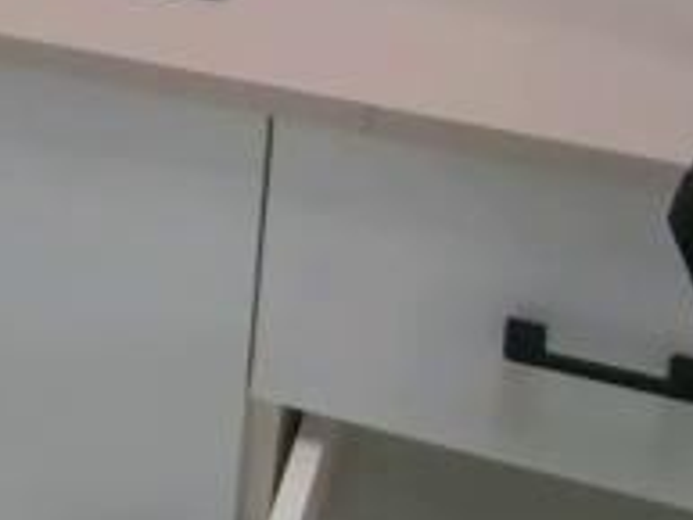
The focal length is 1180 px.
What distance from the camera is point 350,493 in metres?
0.864

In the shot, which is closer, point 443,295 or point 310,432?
point 443,295

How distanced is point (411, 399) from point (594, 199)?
17.2cm

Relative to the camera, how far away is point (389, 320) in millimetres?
646

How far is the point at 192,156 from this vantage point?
597 mm

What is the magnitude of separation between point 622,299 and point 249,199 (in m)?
0.190

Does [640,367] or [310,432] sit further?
[310,432]

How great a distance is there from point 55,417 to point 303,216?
0.253 meters

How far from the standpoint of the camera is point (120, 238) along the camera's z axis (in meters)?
0.643

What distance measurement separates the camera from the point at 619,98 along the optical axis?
569mm

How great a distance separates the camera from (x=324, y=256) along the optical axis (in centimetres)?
62.4

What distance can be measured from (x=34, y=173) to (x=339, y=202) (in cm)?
16.7

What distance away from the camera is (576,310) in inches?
24.26

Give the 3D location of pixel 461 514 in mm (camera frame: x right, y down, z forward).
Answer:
(79, 183, 866)

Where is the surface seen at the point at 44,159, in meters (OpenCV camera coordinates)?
(-0.162, -0.054, 0.618)

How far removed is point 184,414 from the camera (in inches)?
28.55

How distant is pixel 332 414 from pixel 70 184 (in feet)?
0.673

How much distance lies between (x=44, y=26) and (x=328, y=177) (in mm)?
158

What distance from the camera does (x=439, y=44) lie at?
0.590 m

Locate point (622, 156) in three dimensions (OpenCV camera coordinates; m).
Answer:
(0.117, -0.045, 0.538)
